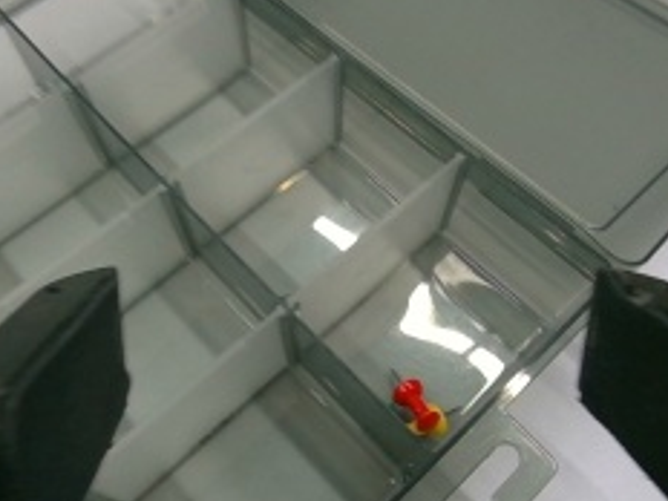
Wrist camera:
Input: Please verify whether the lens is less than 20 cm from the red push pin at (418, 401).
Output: yes
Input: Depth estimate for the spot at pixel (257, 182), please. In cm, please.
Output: 19.8 cm or so.
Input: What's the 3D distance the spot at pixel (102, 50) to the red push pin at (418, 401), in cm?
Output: About 17.3 cm apart.
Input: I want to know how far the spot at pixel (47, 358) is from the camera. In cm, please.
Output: It's about 6.5 cm away.
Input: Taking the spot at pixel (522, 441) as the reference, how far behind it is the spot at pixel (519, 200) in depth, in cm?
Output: Approximately 2.4 cm.
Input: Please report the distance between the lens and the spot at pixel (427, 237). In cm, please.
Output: The camera is 19.7 cm from the spot at pixel (427, 237).
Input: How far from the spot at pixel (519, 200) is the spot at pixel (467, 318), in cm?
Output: They're about 4.2 cm apart.
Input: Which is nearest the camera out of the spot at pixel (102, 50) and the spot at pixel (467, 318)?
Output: The spot at pixel (467, 318) is closer.
